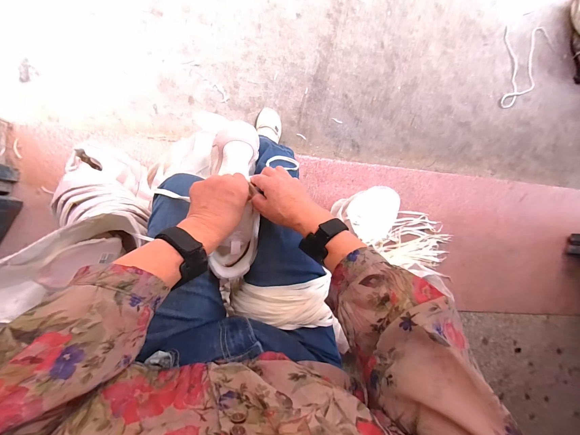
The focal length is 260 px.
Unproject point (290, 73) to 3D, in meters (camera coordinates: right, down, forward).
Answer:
(0.001, -0.515, 0.940)

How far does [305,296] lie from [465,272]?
0.875 m

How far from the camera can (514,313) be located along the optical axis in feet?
3.440

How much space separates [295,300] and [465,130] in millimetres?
1051

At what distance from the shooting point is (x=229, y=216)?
343 millimetres

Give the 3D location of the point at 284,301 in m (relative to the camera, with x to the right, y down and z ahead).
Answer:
(-0.009, 0.132, 0.415)

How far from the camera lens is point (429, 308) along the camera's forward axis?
0.264 meters

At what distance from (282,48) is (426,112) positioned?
0.598 meters

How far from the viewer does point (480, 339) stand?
1020 millimetres

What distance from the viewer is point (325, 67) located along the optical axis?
96.5cm

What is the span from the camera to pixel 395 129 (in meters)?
0.989

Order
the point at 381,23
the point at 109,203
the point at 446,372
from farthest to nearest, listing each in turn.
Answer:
1. the point at 381,23
2. the point at 109,203
3. the point at 446,372

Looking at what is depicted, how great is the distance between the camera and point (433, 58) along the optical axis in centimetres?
104.8

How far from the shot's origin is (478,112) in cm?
106.3

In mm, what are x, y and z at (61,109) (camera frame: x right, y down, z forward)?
(-712, -336, 823)

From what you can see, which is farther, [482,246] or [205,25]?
[482,246]

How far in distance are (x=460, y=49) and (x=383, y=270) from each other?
1.215 metres

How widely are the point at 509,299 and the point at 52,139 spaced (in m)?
1.697

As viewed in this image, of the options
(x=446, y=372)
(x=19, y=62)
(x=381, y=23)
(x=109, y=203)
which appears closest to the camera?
(x=446, y=372)

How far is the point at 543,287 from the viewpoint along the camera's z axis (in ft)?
3.497

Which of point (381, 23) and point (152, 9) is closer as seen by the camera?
point (152, 9)

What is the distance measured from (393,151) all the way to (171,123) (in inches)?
30.87

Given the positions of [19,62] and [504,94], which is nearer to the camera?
[19,62]
